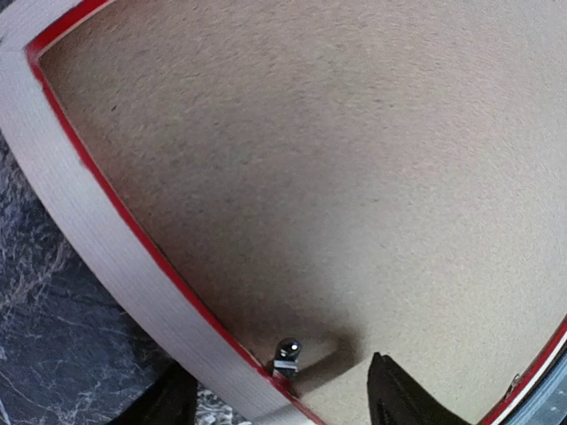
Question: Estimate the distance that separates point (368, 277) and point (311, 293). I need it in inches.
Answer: About 0.8 in.

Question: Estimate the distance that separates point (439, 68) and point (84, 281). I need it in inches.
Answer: About 5.5 in.

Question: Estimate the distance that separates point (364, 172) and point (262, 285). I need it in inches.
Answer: About 1.8 in.

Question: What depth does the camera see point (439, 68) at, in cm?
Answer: 8.8 cm.

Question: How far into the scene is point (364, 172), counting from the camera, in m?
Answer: That's 0.089 m.

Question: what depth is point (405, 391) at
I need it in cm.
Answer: I'd estimate 6.6 cm.

